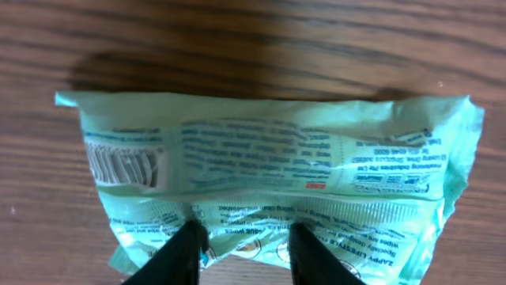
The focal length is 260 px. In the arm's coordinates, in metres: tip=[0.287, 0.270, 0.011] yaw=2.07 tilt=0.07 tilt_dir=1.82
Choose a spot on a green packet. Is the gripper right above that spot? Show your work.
Green packet: pixel (251, 165)
Going straight down, the gripper lands at: (250, 235)
Gap right in the picture ≈ 0.000 m
Gap up in the picture ≈ 0.027 m
Picture right, in the arm's axes = (cos(yaw), sin(yaw)) = (cos(2.07), sin(2.07)) = (-0.479, 0.878)
Picture up, in the arm's axes = (-sin(yaw), cos(yaw)) = (-0.878, -0.479)
Move = gap right × picture right + gap up × picture up = 0.000 × (-0.479, 0.878) + 0.027 × (-0.878, -0.479) = (-0.024, -0.013) m
Target = tip + move = (0.287, 0.270) + (-0.024, -0.013) = (0.263, 0.257) m
Length of the move = √((-0.024)² + (-0.013)²) = 0.027 m
Lined up (within 0.02 m)? 0.027 ≥ 0.02, so no
